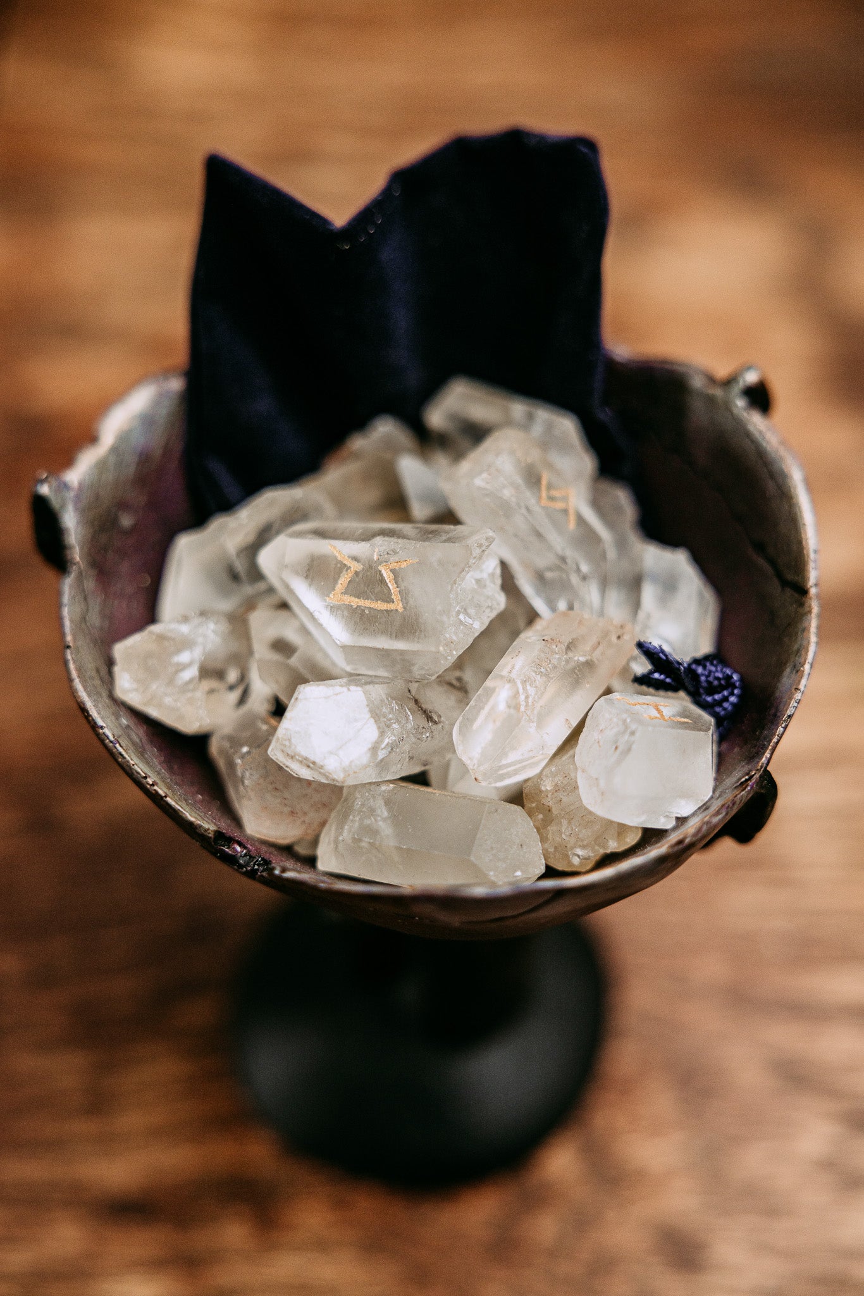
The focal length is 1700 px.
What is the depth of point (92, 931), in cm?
34.2
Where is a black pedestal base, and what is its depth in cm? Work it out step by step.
Position in the image: (413, 1042)
Opposite edges: (234, 1040), (595, 1047)
Span in the image = √((595 − 234)² + (1047 − 1040)²) = 361 px
Physical span ≈ 7.1 cm
Depth = focal length × physical span ÷ span in the image = 1700 × 7.1 ÷ 361 = 33.4 cm
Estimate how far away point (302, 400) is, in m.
0.299
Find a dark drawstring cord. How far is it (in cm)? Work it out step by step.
Position in the image: (694, 682)
Opposite edges: (636, 645), (740, 704)
Span in the image = √((740 − 636)² + (704 − 645)²) = 120 px
Physical span ≈ 1.8 cm
Depth = focal length × physical span ÷ span in the image = 1700 × 1.8 ÷ 120 = 25.5 cm
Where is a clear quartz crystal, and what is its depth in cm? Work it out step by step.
Position in the image: (389, 592)
Opposite edges: (264, 574), (503, 605)
Span in the image = √((503 − 264)² + (605 − 574)²) = 241 px
Physical span ≈ 3.5 cm
Depth = focal length × physical span ÷ span in the image = 1700 × 3.5 ÷ 241 = 24.7 cm
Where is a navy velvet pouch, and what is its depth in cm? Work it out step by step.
Position in the image: (393, 305)
Opposite edges: (191, 383), (606, 219)
Span in the image = √((606 − 191)² + (383 − 219)²) = 446 px
Physical span ≈ 7.5 cm
Depth = focal length × physical span ÷ span in the image = 1700 × 7.5 ÷ 446 = 28.6 cm
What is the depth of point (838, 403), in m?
0.405
